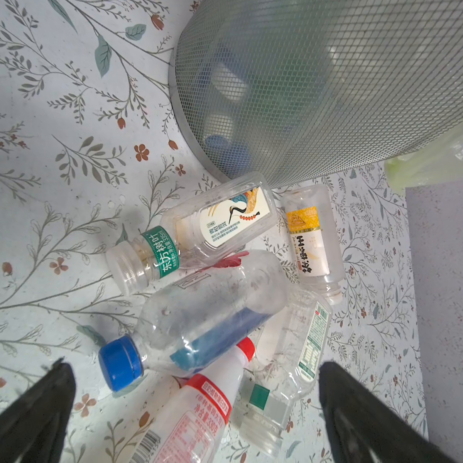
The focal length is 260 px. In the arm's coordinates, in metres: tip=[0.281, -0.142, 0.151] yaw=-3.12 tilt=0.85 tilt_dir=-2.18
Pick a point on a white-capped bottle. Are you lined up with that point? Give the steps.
White-capped bottle: at (207, 227)
Spot straight below the gripper: (97, 325)
Offset right in the image ≈ 0.069 m
Offset up in the image ≈ 0.076 m
Image right, in the arm's axes = (cos(yaw), sin(yaw)) = (cos(-3.12), sin(-3.12)) = (-1.000, -0.022)
Image up, in the arm's axes = (-sin(yaw), cos(yaw)) = (0.022, -1.000)
Move = offset right × image right + offset up × image up = 0.069 × (-1.000, -0.022) + 0.076 × (0.022, -1.000) = (-0.067, -0.078) m
Goal = tip + move = (0.281, -0.142) + (-0.067, -0.078) = (0.214, -0.220) m
Length of the move = √((-0.067)² + (-0.078)²) = 0.103 m
Lined up (within 0.02 m)? 0.103 ≥ 0.02, so no
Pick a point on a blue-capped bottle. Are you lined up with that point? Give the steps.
Blue-capped bottle: at (200, 315)
Spot straight below the gripper: (97, 325)
Offset right in the image ≈ 0.058 m
Offset up in the image ≈ 0.009 m
Image right, in the arm's axes = (cos(yaw), sin(yaw)) = (cos(-3.12), sin(-3.12)) = (-1.000, -0.022)
Image up, in the arm's axes = (-sin(yaw), cos(yaw)) = (0.022, -1.000)
Move = offset right × image right + offset up × image up = 0.058 × (-1.000, -0.022) + 0.009 × (0.022, -1.000) = (-0.058, -0.010) m
Goal = tip + move = (0.281, -0.142) + (-0.058, -0.010) = (0.223, -0.152) m
Length of the move = √((-0.058)² + (-0.010)²) = 0.059 m
Lined up (within 0.02 m)? 0.059 ≥ 0.02, so no
